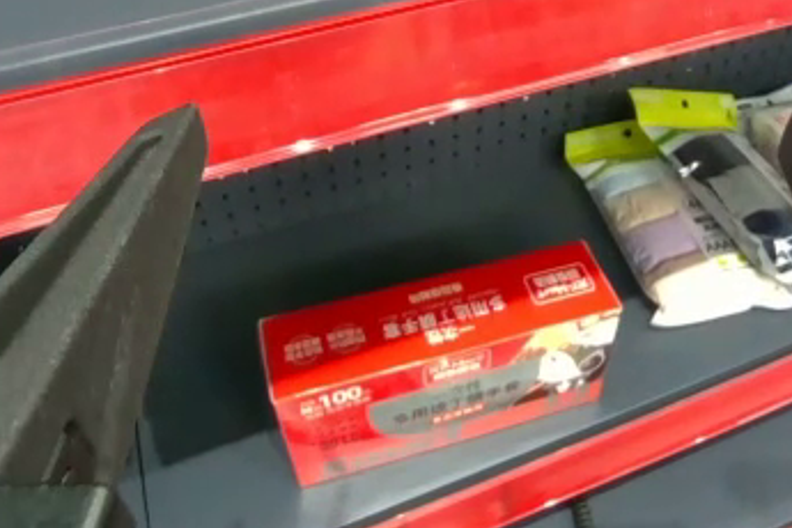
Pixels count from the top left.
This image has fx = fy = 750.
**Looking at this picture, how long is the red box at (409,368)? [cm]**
24.2

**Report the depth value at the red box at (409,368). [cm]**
49.4

